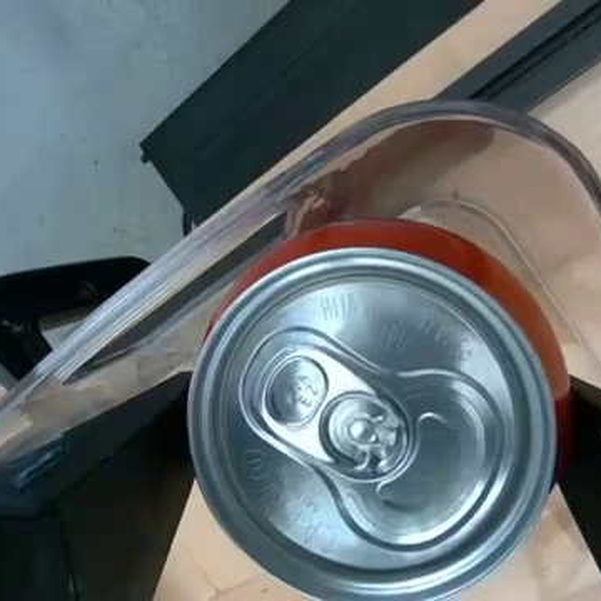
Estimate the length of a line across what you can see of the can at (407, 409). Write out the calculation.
Real size: about 5.6 cm
Opposite edges: (189, 405), (553, 413)
Size in pixels = sqrt((553 - 189)^2 + (413 - 405)^2) = 364 px
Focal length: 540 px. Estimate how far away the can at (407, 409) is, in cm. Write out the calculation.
Distance from the camera = focal length * real size / size in pixels = 540 * 5.6 / 364 = 8.3 cm
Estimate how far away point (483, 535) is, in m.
0.081
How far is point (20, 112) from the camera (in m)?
1.045
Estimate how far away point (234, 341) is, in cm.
8.6
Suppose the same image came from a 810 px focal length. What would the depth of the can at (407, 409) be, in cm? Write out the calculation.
Distance from the camera = focal length * real size / size in pixels = 810 * 5.6 / 364 = 12.5 cm
